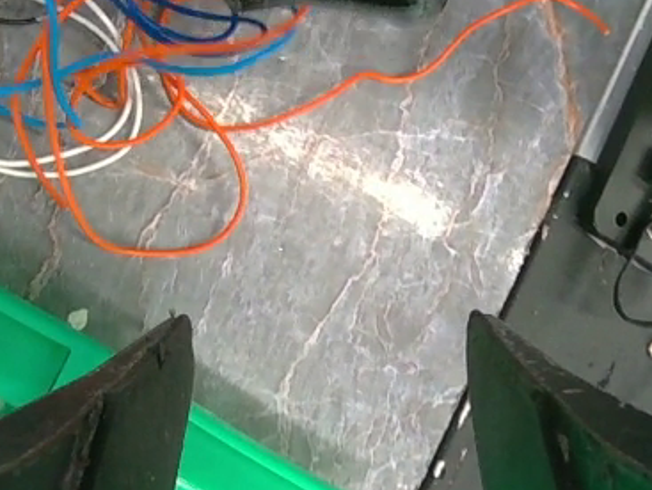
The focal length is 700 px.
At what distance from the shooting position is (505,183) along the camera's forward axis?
277mm

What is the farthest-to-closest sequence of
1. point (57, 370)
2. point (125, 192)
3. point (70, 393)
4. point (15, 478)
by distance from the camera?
point (125, 192), point (57, 370), point (70, 393), point (15, 478)

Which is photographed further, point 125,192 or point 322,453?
point 322,453

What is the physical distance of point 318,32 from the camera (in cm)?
24.2

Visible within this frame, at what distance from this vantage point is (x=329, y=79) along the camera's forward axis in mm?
246

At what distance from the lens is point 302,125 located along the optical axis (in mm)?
245

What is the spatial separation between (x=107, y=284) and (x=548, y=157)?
0.178 metres

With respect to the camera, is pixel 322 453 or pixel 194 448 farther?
pixel 322 453

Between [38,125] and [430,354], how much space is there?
165mm

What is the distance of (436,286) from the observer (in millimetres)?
272

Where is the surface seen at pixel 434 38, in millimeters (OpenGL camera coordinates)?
(40, 77, -258)

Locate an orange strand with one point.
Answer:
[345,84]

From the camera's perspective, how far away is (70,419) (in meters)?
0.091

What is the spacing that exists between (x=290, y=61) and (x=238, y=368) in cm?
10.9

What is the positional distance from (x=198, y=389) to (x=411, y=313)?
0.280 ft

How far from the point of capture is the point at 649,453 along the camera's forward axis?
0.253 feet

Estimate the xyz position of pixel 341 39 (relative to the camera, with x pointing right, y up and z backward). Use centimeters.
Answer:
(0.6, 7.2, -24.5)

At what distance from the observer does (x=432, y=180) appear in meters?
0.266
